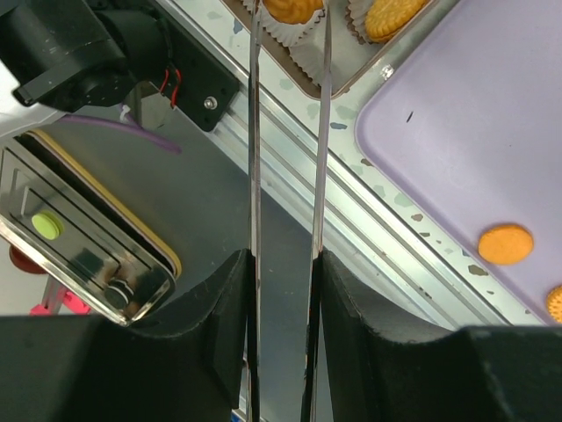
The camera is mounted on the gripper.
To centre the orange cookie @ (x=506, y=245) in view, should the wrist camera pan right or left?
right
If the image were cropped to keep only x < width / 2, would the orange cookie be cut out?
yes
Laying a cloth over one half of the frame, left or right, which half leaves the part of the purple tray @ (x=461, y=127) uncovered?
left
